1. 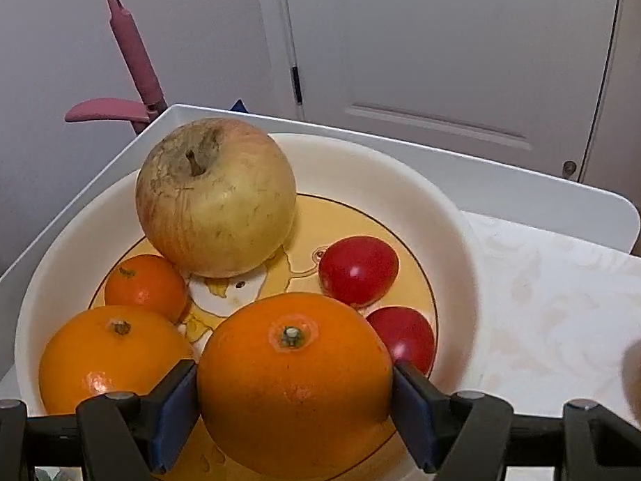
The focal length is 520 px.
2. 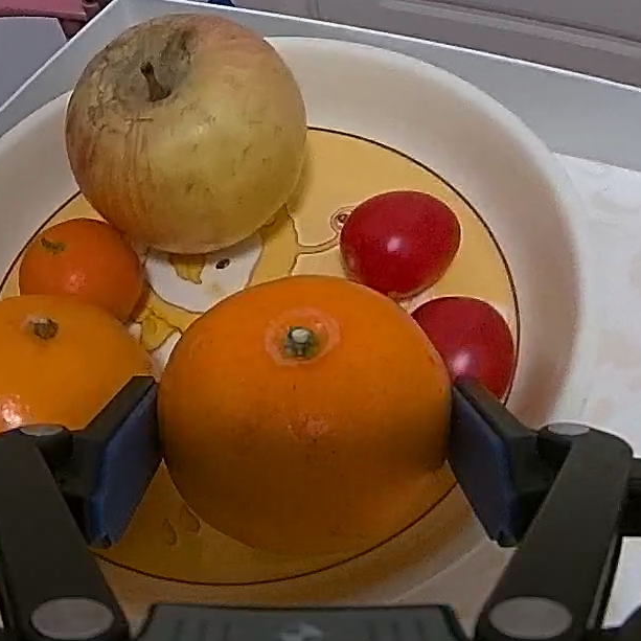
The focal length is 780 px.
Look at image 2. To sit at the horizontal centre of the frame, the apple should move right.
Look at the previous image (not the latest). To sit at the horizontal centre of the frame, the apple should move right.
